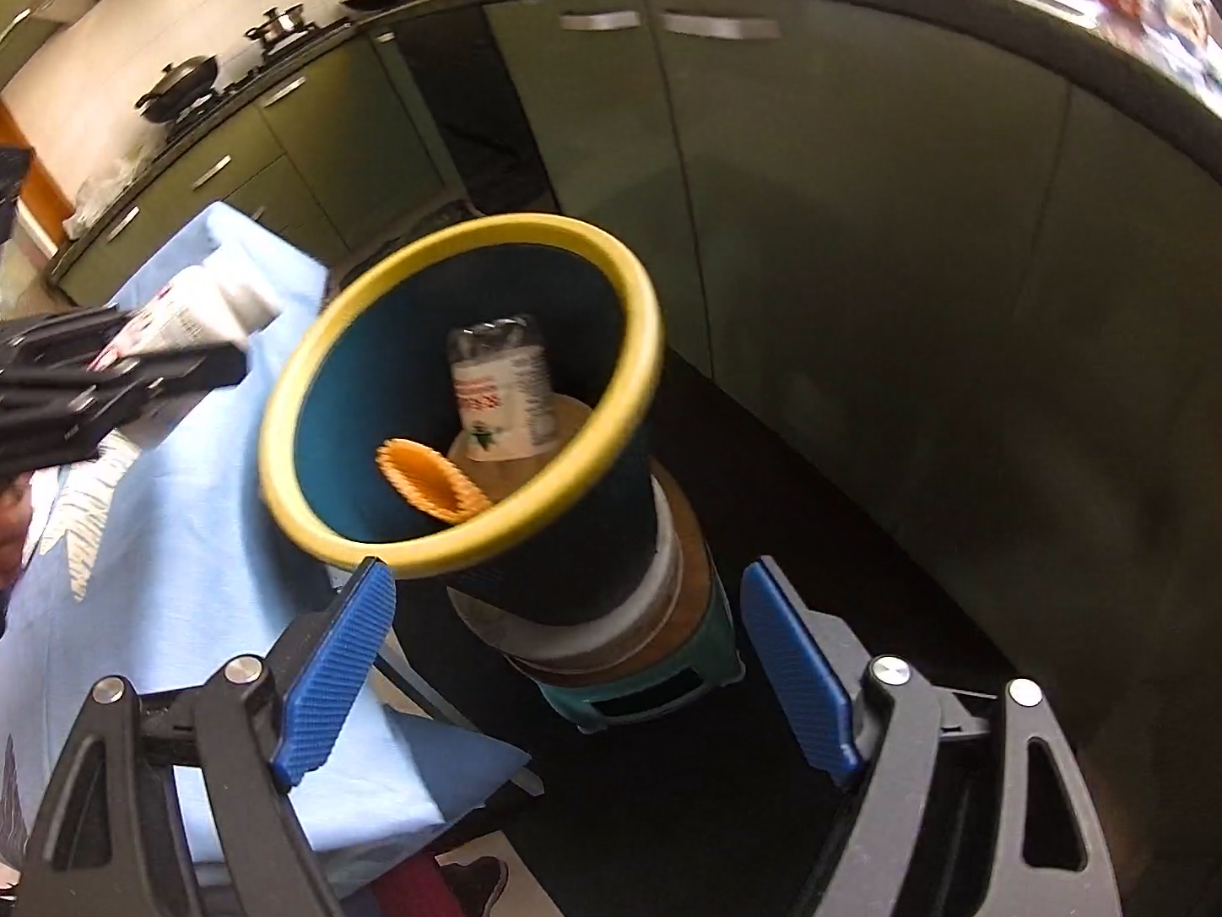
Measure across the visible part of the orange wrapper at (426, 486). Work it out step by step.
Actual size ≈ 3.4 cm
Edges: (410, 505), (450, 460)
Size in pixels = √((450 − 410)² + (505 − 460)²) = 60 px
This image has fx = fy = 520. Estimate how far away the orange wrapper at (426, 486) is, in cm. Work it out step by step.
Distance from the camera = focal length × actual size ÷ size in pixels = 520 × 3.4 ÷ 60 = 29.5 cm
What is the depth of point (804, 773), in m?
0.556
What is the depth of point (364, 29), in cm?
110.1
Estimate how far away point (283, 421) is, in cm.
27.8
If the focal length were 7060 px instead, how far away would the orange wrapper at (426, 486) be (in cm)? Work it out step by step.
Distance from the camera = focal length × actual size ÷ size in pixels = 7060 × 3.4 ÷ 60 = 400.1 cm
